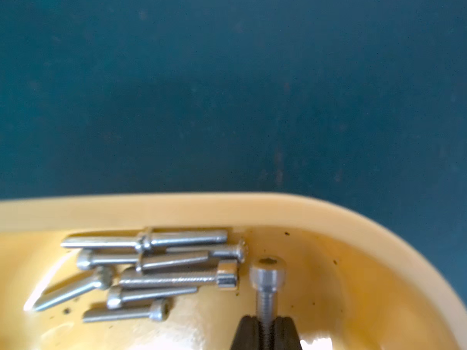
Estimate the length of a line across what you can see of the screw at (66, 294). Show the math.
Real span ~ 3.8 cm
Edges: (36, 310), (113, 272)
Apparent span = sqrt((113 - 36)**2 + (310 - 272)**2) = 86 px
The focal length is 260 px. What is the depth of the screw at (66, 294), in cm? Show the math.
Depth = focal length * real span / apparent span = 260 * 3.8 / 86 = 11.5 cm
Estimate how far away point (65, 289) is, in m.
0.112
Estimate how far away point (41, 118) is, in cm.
11.8
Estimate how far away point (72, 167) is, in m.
0.118
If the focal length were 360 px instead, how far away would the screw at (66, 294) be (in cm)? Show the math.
Depth = focal length * real span / apparent span = 360 * 3.8 / 86 = 15.9 cm
